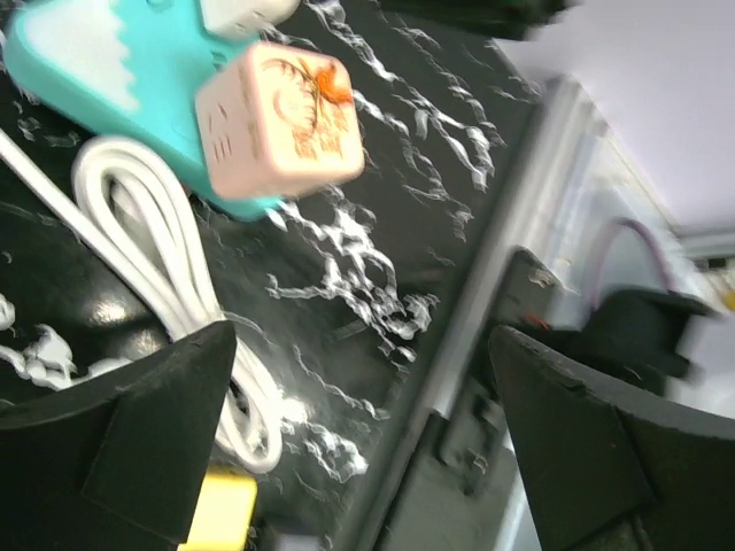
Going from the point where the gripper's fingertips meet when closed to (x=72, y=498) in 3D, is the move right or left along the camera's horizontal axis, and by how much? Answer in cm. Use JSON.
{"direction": "left", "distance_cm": 4.4}

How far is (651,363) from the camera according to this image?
24.9cm

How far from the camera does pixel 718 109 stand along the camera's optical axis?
44.2cm

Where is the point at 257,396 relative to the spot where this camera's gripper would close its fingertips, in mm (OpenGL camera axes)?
(-58, -44, -91)

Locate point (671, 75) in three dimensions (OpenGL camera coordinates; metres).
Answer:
(0.295, 0.200, -0.432)

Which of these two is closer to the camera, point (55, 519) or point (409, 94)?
point (55, 519)

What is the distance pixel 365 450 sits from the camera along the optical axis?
312mm

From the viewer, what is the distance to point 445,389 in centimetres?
35.5

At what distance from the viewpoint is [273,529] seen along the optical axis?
0.833ft

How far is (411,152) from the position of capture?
0.348 metres

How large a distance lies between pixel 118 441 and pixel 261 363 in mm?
177

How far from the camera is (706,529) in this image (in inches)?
2.39

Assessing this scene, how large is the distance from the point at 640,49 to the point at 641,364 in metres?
0.337

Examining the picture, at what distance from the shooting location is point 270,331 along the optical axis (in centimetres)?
27.8

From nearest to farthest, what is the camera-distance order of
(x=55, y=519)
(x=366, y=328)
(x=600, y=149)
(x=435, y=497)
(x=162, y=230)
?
1. (x=55, y=519)
2. (x=162, y=230)
3. (x=366, y=328)
4. (x=435, y=497)
5. (x=600, y=149)

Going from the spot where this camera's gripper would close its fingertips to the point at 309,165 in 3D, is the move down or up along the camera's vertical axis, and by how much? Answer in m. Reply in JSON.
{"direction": "up", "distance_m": 0.069}

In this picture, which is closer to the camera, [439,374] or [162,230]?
[162,230]

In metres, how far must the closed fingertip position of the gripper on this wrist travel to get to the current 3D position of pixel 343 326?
0.159

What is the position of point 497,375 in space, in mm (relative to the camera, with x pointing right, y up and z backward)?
(42, -32, -147)

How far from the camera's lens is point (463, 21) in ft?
0.713

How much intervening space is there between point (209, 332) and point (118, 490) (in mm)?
54

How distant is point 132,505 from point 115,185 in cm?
17.7

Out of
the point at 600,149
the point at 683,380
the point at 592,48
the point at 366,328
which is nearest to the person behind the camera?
the point at 683,380

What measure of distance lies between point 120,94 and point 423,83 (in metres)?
0.236

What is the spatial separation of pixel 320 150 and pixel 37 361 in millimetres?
169

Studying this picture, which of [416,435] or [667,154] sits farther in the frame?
[667,154]

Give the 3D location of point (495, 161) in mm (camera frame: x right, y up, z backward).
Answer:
(114, 107, -403)
